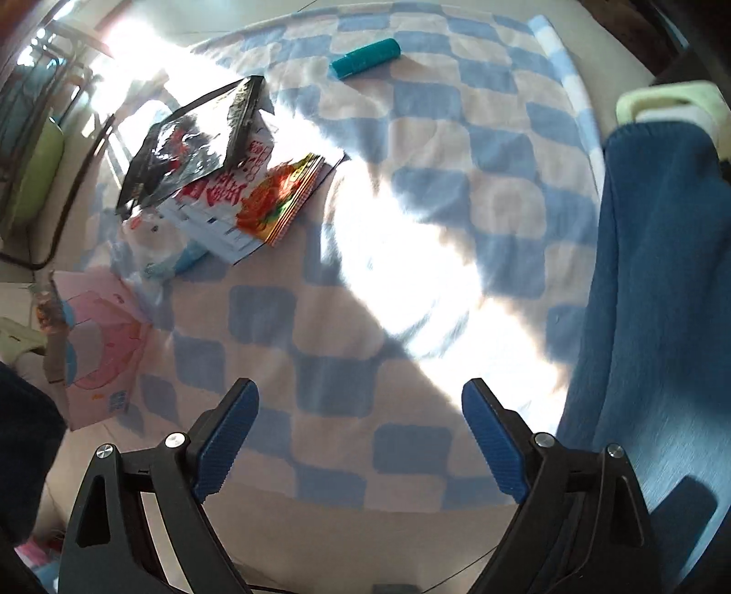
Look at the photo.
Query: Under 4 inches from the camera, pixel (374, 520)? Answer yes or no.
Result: No
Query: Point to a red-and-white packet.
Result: (247, 197)
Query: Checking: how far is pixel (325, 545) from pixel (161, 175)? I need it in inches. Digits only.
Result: 15.9
